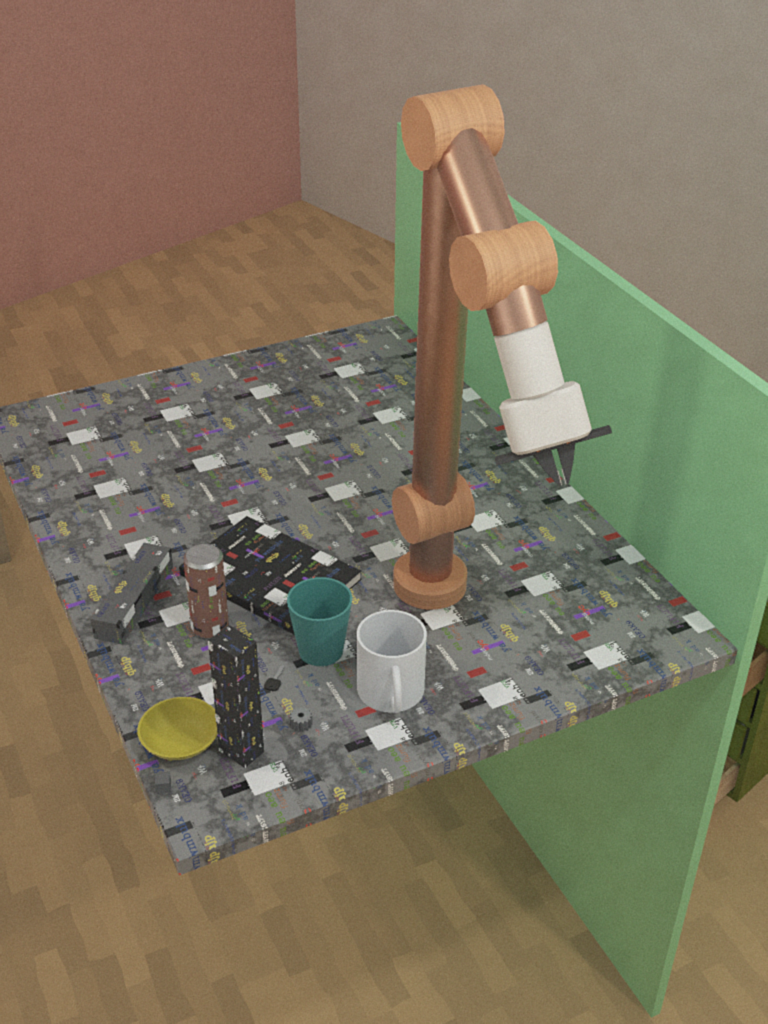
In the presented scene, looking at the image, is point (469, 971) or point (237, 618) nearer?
point (237, 618)

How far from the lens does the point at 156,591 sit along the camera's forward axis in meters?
1.844

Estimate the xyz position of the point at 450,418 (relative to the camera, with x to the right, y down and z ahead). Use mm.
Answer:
(87, -122, 1646)

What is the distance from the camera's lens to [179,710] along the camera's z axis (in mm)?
1642

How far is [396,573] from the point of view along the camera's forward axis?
6.015ft

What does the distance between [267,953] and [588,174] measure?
2.656 m

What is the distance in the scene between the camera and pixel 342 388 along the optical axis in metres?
2.297

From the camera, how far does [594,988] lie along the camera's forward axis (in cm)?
236.2

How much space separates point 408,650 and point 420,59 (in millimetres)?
3179

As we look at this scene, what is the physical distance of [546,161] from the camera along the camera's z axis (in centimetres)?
413.4

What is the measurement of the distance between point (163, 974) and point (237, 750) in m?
1.014

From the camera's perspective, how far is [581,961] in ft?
7.896

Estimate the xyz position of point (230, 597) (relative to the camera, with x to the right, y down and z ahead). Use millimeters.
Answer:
(-222, 124, 1827)

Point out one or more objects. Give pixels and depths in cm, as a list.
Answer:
- can (206, 590): 171.1 cm
- book (272, 569): 186.4 cm

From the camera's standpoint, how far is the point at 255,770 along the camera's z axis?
5.187 ft

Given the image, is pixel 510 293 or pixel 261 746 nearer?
pixel 510 293

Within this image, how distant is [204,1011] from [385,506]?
1.028 m

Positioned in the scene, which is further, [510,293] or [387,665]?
[387,665]
